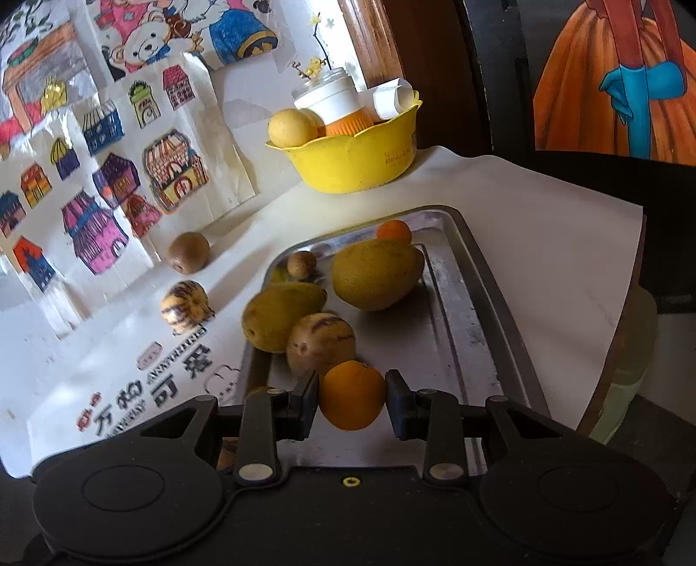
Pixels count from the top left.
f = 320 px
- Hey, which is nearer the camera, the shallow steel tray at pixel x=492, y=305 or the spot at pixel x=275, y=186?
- the shallow steel tray at pixel x=492, y=305
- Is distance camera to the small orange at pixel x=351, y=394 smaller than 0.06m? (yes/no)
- no
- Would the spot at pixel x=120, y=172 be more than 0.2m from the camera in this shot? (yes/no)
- yes
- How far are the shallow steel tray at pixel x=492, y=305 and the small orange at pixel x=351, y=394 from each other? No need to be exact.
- 0.13m
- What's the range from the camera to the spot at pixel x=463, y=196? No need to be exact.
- 0.34m
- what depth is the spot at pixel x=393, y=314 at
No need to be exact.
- 0.25m
